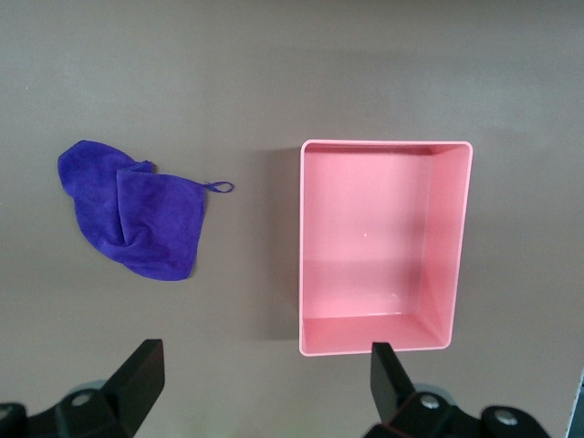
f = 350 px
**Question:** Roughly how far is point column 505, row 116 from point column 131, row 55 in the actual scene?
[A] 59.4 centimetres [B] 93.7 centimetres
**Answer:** [A] 59.4 centimetres

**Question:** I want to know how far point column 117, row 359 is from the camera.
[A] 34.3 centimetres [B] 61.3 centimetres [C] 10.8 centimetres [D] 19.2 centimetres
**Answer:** [B] 61.3 centimetres

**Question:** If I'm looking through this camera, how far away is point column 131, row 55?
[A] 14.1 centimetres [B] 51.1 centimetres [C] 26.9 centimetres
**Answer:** [B] 51.1 centimetres

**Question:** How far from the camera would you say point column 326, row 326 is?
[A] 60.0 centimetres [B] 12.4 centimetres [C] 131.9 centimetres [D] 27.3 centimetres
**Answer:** [A] 60.0 centimetres

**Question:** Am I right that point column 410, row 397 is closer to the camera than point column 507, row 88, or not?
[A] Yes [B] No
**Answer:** [A] Yes

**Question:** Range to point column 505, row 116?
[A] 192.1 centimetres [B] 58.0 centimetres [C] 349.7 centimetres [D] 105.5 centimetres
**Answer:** [B] 58.0 centimetres

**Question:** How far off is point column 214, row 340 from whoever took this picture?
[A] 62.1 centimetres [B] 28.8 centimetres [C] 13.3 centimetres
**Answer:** [A] 62.1 centimetres

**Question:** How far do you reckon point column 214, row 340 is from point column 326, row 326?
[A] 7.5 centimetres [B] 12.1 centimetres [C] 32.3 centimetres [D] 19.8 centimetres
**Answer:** [D] 19.8 centimetres

